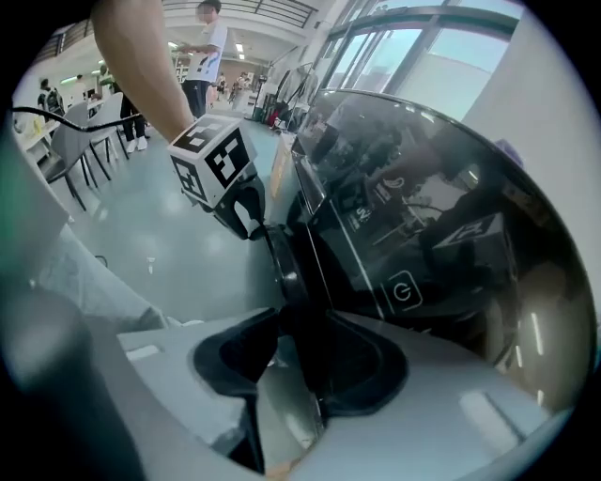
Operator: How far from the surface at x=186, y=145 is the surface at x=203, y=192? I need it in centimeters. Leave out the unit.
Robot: 5.8
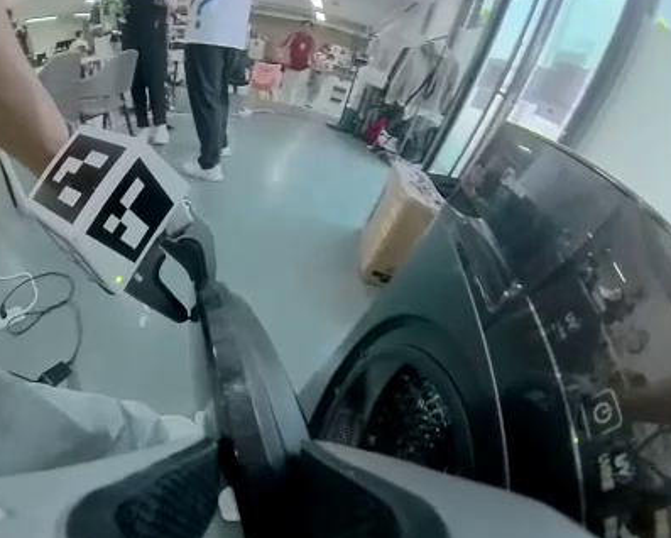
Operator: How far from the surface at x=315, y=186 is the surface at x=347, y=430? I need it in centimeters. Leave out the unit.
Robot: 179.1
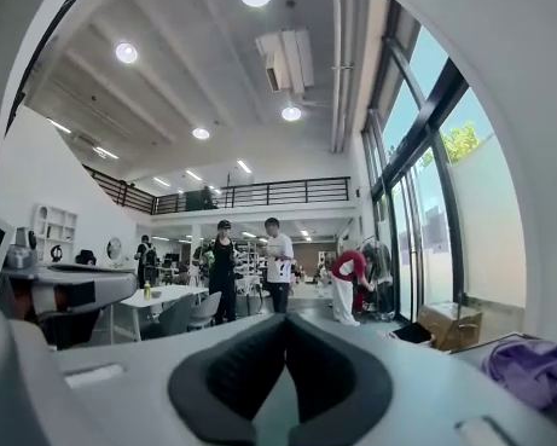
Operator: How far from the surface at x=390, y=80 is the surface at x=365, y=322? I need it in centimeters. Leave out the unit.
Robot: 412.4
